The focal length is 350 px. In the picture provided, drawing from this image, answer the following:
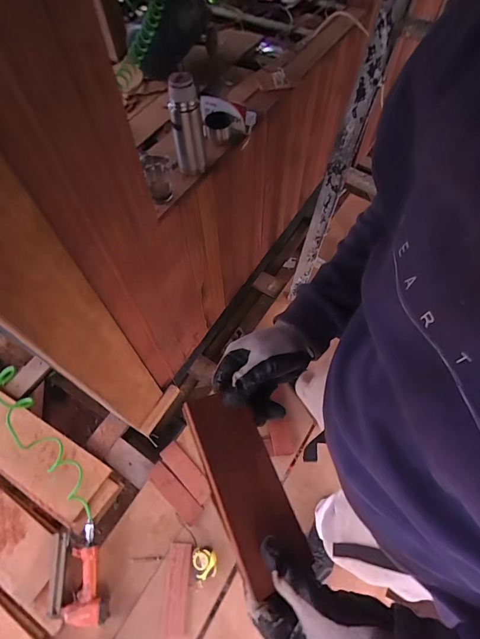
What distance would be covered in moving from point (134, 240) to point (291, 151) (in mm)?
790

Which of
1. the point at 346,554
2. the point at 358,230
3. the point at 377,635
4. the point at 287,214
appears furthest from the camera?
the point at 287,214

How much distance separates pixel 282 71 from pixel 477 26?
3.239 ft

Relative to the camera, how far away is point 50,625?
3.166 ft

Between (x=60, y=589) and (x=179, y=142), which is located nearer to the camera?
(x=179, y=142)

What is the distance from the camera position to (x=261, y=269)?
4.964 feet

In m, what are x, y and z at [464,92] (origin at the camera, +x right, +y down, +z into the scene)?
(0.124, -0.125, 0.192)

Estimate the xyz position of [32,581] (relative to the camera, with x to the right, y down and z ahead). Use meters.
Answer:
(-0.600, 0.758, 1.009)

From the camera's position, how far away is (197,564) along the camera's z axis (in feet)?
3.328

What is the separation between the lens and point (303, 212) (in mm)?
1629

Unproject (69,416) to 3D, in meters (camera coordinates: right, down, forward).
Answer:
(-0.934, 0.532, 1.907)

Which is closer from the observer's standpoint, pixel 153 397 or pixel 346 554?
pixel 346 554

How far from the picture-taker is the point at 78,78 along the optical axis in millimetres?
465

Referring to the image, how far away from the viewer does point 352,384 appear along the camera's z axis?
1.019ft

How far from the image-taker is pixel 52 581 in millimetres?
1010

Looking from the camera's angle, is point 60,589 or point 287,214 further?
point 287,214

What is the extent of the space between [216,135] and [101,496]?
3.682ft

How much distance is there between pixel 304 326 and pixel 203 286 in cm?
73.5

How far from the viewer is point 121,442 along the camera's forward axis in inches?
48.85

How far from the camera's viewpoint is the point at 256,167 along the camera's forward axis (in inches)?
42.17

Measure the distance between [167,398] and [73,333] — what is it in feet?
1.860

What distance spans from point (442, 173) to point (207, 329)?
1.096m

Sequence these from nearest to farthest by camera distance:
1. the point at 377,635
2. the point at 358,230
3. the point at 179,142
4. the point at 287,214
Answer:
the point at 377,635 → the point at 358,230 → the point at 179,142 → the point at 287,214
